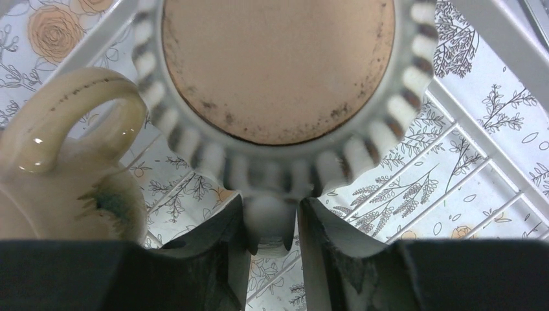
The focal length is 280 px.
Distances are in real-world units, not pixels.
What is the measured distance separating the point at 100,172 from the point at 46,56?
0.456 ft

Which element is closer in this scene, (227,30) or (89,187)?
(227,30)

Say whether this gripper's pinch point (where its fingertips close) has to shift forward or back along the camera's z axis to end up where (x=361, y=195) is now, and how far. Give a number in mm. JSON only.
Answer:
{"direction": "forward", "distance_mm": 50}

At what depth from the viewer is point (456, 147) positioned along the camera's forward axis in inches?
7.53

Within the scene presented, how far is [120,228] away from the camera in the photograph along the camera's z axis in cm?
11.7

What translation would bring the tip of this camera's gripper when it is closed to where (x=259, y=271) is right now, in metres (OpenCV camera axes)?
(-0.012, 0.066, 0.061)

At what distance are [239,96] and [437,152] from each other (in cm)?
16.1

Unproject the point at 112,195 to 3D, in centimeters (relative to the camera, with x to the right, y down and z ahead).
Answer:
(-7.0, 1.6, 11.8)

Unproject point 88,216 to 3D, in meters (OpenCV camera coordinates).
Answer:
(-0.070, 0.022, 0.104)

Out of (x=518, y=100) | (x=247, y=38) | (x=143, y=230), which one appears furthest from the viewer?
(x=518, y=100)

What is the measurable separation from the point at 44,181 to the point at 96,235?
2.6 centimetres

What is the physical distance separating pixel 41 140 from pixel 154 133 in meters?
0.108

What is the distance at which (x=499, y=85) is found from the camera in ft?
0.606

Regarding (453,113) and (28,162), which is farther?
(453,113)

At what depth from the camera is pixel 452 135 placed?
19.0 centimetres

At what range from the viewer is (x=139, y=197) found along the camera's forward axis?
0.472ft

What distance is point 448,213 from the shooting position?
198mm

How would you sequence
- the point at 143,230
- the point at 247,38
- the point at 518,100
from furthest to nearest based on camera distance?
the point at 518,100
the point at 143,230
the point at 247,38

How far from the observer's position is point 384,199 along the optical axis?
0.199 metres

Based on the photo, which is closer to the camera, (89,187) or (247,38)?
(247,38)

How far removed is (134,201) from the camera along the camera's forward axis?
13.6cm

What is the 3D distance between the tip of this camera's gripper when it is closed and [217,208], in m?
0.073

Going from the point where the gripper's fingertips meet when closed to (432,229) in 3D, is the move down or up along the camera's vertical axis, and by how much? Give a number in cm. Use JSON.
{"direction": "down", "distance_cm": 3.3}

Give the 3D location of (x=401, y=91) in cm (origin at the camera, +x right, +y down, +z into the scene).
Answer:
(4.0, -2.2, 9.0)

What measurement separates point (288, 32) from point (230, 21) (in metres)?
0.018

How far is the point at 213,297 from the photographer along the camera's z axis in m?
0.058

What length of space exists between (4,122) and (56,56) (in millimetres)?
64
